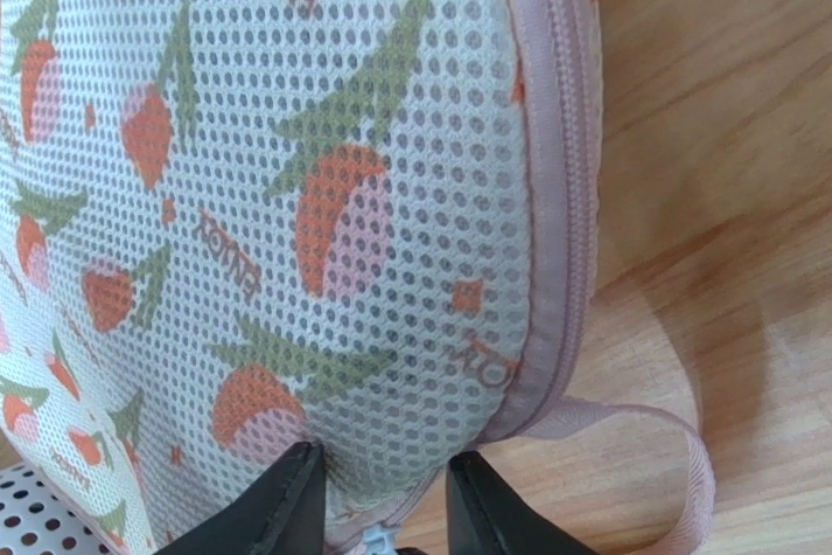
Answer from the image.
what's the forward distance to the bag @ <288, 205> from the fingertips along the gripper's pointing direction about 29 millimeters
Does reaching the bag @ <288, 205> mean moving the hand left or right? left
